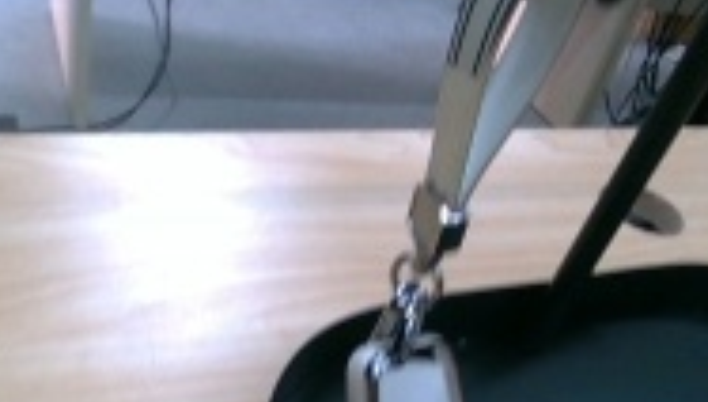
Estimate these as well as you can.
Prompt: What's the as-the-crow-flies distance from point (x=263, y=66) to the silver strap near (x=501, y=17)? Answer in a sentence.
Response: distance from point (x=263, y=66) to the silver strap near (x=501, y=17) is roughly 179.8cm

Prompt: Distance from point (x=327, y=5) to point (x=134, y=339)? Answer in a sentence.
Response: distance from point (x=134, y=339) to point (x=327, y=5) is roughly 211.6cm

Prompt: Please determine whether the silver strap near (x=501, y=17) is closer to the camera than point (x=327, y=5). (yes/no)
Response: yes

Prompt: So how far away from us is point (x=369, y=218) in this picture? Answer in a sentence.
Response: Looking through the camera, point (x=369, y=218) is about 40.9cm away.

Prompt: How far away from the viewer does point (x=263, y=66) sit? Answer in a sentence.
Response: Point (x=263, y=66) has a depth from the camera of 194.8cm.

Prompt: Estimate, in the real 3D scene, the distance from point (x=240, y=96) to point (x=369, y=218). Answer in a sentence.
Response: Point (x=240, y=96) and point (x=369, y=218) are 142.8cm apart.

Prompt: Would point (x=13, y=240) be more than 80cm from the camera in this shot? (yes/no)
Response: no

